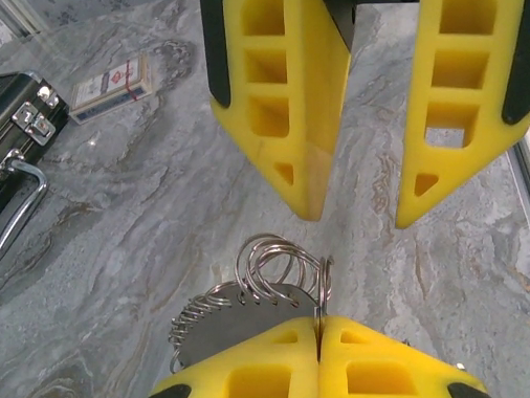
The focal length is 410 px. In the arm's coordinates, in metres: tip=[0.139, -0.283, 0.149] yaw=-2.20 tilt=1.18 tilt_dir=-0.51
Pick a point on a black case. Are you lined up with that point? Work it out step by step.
Black case: at (6, 125)
Spot straight below the gripper: below the picture
Error right in the picture ≈ -0.325 m
Error up in the picture ≈ 0.262 m
Picture right, in the arm's axes = (cos(yaw), sin(yaw)) = (cos(-2.20), sin(-2.20)) = (-0.589, -0.808)
Picture up, in the arm's axes = (-sin(yaw), cos(yaw)) = (0.808, -0.589)
Move = error right × picture right + error up × picture up = -0.325 × (-0.589, -0.808) + 0.262 × (0.808, -0.589) = (0.403, 0.108) m
Goal = tip + move = (0.139, -0.283) + (0.403, 0.108) = (0.542, -0.175) m
Distance to move = √(0.403² + 0.108²) = 0.417 m
Lined up (within 0.02 m)? 0.417 ≥ 0.02, so no
